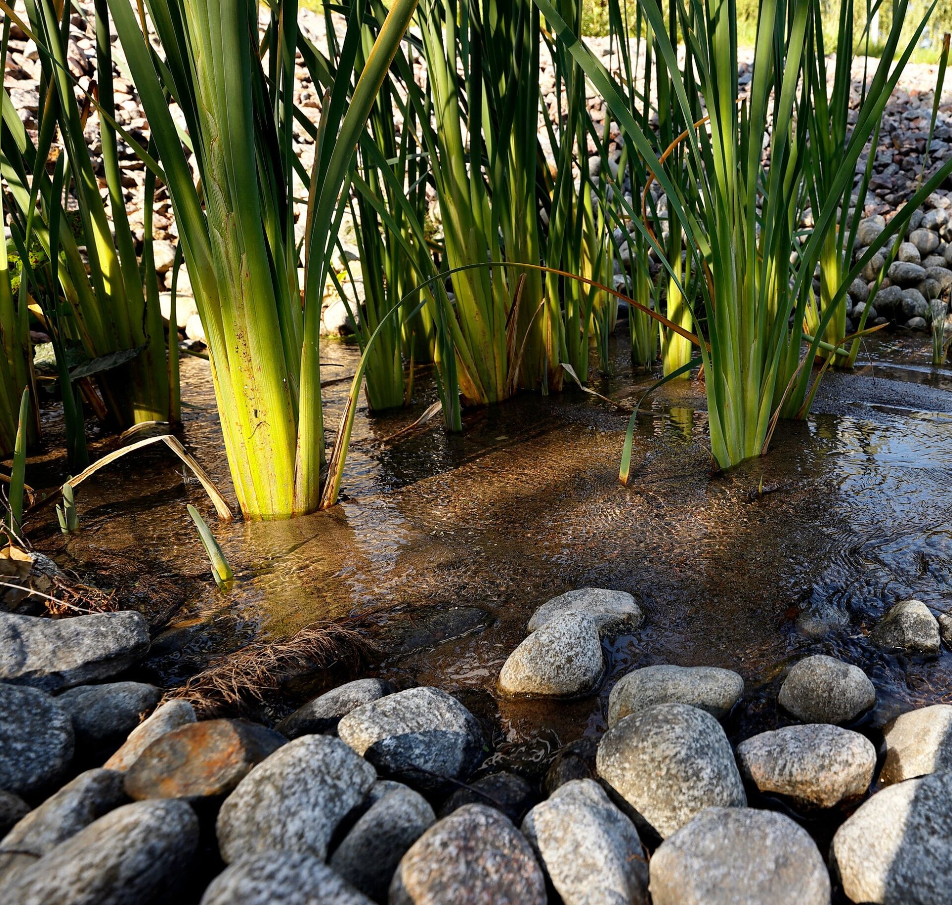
the dark wet stone at (200,759) observed depth:
72.0 cm
estimated depth of the bright green stalk at (19,463):
105.3 cm
further back: point (283,53) or point (385,655):
Point (283,53)
distance the bright green stalk at (19,463) to the dark wet stone at (200,759):
47.1 cm
distance from camera to point (415,676):
87.9 cm
line length point (288,599) to point (385,655):
14.4 cm
sensor-to-point (288,599) distance:
100.5 cm
